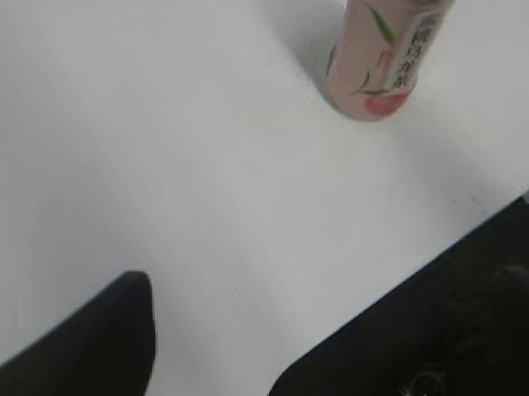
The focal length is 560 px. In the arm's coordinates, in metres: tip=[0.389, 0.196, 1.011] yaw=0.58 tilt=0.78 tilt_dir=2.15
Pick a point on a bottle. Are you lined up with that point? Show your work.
Bottle: pixel (401, 17)
Spot straight below the gripper: (315, 365)
Gap right in the picture ≈ 0.042 m
Gap up in the picture ≈ 0.161 m
Picture right, in the arm's axes = (cos(yaw), sin(yaw)) = (cos(0.58), sin(0.58)) = (0.836, 0.548)
Picture up, in the arm's axes = (-sin(yaw), cos(yaw)) = (-0.548, 0.836)
Move = gap right * picture right + gap up * picture up = 0.042 * (0.836, 0.548) + 0.161 * (-0.548, 0.836) = (-0.053, 0.158) m
Goal = tip + move = (0.389, 0.196) + (-0.053, 0.158) = (0.336, 0.354) m
Length of the move = sqrt((-0.053)^2 + 0.158^2) = 0.167 m
Lined up (within 0.02 m)? 0.167 >= 0.02, so no
